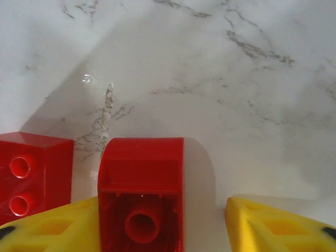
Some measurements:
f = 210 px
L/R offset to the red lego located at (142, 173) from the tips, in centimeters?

Left 1.0 centimeters.

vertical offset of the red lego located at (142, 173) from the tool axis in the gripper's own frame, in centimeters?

Up 2.3 centimeters.

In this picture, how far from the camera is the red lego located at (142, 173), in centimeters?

About 7.9 centimeters.

